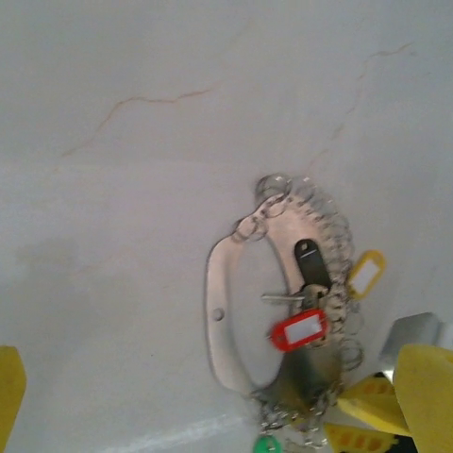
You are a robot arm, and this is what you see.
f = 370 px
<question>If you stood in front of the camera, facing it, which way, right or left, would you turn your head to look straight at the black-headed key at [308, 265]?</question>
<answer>Left.</answer>
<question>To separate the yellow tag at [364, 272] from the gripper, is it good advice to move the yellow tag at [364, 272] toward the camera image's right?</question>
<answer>Yes.</answer>
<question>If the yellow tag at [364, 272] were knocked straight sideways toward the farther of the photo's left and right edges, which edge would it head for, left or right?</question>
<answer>Left.</answer>
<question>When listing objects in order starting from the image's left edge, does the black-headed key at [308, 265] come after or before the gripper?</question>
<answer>After.</answer>
